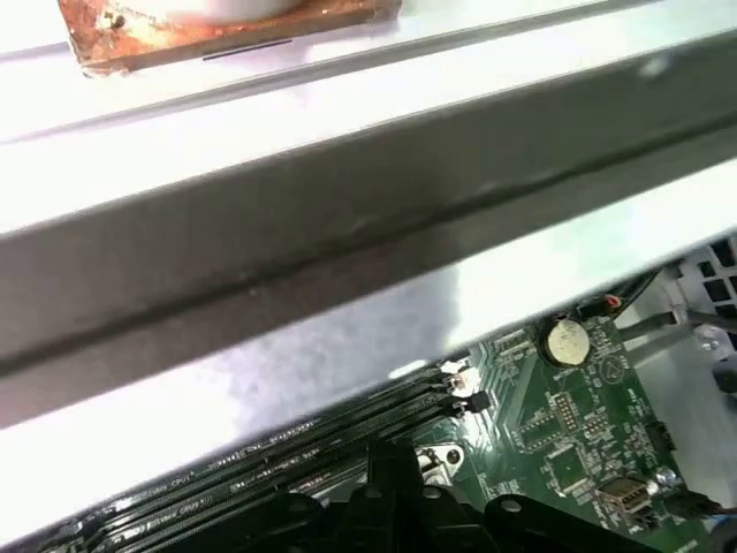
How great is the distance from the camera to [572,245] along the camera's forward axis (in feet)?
0.127

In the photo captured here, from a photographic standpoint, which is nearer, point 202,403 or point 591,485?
point 202,403

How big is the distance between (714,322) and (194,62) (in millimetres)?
283

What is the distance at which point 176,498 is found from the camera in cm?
15.9

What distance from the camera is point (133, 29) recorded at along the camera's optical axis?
0.664 ft

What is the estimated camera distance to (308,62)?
0.224 meters

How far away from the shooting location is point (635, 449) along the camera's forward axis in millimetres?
199

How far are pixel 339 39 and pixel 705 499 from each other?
0.876 feet

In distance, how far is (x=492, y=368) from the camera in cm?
19.3

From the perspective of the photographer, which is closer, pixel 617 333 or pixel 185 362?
pixel 185 362

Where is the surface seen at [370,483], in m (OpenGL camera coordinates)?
(0.001, -0.052, -0.117)

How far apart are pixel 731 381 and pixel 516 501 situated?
190 mm

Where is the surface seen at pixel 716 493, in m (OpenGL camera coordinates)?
(0.168, -0.102, -0.217)

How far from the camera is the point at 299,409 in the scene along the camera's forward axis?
3.2 centimetres

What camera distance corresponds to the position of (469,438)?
7.29 inches

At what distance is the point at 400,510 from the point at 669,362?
0.188 metres

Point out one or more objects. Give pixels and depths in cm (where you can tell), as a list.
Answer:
- case wall (347, 230)
- battery (564, 339): 19.5 cm

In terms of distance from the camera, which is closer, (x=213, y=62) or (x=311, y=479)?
(x=311, y=479)
